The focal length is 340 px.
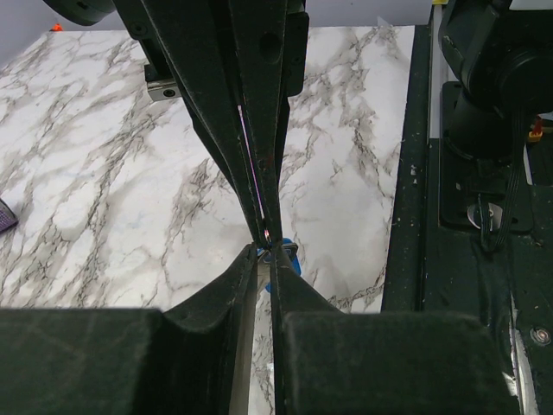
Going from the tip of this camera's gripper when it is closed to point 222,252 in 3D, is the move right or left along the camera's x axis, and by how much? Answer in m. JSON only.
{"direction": "left", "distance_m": 0.045}

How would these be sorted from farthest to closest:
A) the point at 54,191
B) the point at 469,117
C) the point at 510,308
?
the point at 54,191
the point at 469,117
the point at 510,308

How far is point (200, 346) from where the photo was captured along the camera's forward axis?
0.165 feet

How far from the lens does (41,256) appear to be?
1.113 ft

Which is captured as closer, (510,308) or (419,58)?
(510,308)

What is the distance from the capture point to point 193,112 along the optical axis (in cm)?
16.2

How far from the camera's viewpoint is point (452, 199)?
300mm

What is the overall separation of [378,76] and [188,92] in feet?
1.213

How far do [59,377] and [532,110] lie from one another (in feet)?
1.001

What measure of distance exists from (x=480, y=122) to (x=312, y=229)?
0.555 feet

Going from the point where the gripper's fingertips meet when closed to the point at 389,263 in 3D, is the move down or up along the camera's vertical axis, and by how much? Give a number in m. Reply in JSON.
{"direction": "down", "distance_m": 0.024}

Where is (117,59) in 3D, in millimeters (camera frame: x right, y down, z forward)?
(-272, -256, 563)

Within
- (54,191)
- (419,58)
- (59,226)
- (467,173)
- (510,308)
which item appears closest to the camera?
(510,308)

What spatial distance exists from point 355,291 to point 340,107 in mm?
231

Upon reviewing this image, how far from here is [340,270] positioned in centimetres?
28.2

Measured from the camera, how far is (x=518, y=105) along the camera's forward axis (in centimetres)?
23.5

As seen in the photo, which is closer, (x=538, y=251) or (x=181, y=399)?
(x=181, y=399)

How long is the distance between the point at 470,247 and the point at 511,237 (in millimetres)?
33

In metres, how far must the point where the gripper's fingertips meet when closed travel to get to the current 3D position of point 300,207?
0.180

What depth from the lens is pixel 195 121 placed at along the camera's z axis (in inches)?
6.60

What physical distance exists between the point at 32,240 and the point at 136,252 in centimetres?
12.6

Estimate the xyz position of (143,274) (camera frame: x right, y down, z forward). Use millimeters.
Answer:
(-124, 57, 308)

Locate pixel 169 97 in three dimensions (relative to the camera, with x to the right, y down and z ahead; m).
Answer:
(-0.055, -0.058, 0.171)

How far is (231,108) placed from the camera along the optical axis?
0.400 feet

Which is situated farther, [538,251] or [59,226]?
[59,226]

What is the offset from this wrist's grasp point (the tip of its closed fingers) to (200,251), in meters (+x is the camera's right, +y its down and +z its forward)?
(-0.067, 0.018, 0.165)

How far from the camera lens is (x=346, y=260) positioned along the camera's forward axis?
28.6 centimetres
